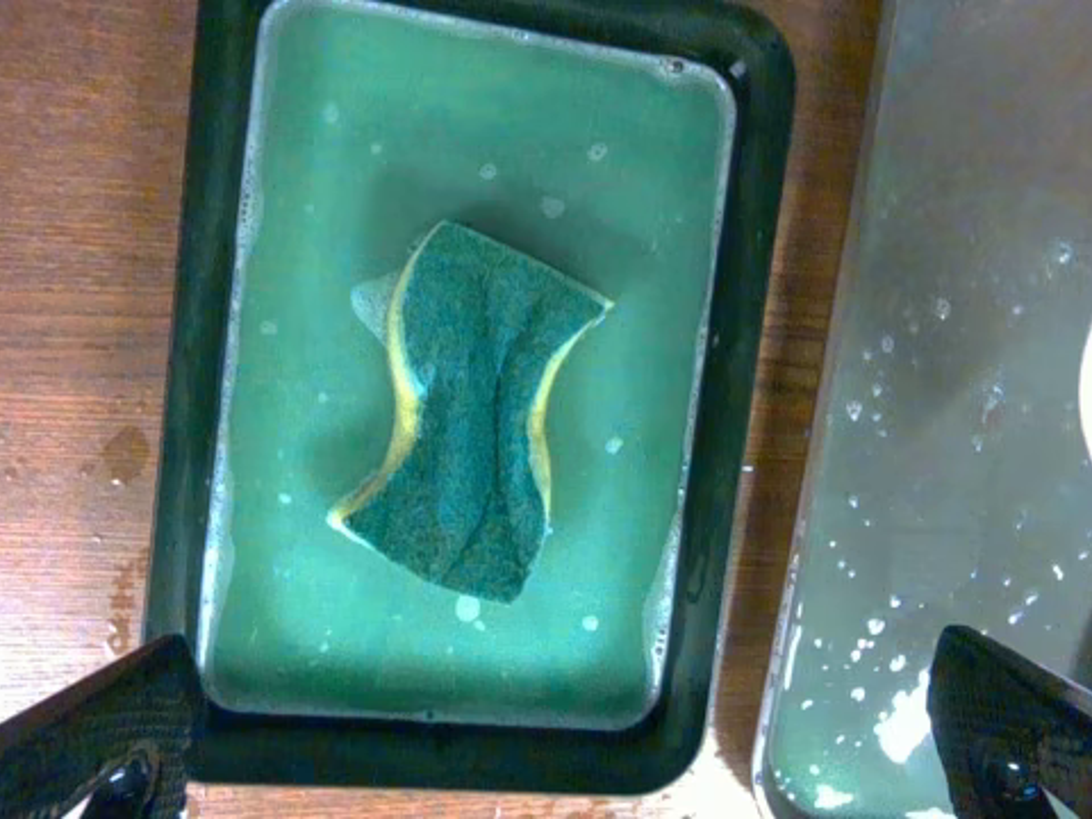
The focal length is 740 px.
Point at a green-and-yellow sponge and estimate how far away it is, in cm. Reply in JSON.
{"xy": [467, 410], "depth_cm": 25.6}
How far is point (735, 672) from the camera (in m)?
0.30
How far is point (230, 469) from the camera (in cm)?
26.4
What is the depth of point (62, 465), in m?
0.26
